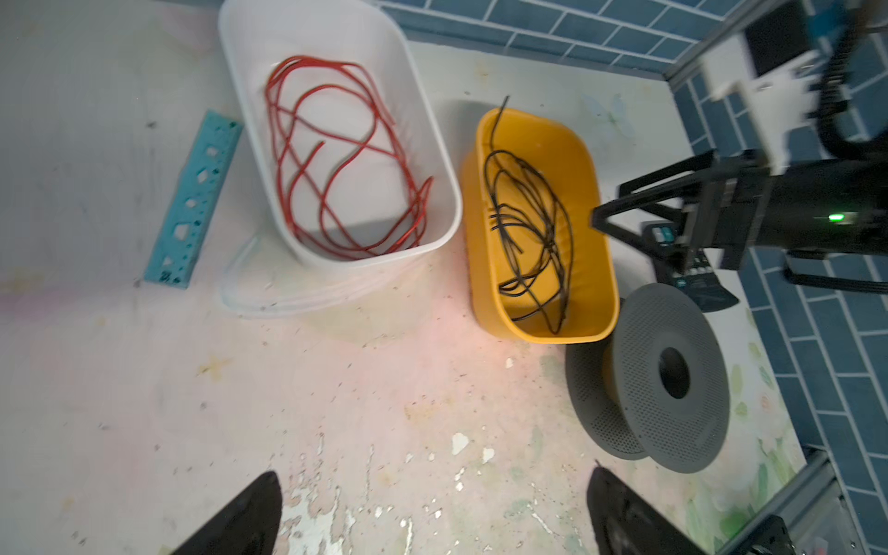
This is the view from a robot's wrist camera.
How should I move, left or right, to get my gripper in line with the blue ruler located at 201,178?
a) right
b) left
b)
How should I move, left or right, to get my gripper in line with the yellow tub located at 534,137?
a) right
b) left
a)
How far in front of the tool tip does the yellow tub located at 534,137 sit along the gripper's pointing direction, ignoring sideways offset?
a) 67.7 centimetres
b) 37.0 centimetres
b)
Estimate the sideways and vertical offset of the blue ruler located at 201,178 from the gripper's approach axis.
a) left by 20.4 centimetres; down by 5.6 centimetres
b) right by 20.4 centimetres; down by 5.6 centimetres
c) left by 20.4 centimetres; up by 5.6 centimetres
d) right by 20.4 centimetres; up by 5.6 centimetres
c)
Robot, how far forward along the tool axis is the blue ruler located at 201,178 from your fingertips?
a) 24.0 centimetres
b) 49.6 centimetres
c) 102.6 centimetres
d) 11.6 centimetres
a)
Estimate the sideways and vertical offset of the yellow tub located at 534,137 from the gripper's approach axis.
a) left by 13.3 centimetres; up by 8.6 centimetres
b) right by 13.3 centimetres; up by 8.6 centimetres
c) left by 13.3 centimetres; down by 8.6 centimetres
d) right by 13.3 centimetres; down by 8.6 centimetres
b)
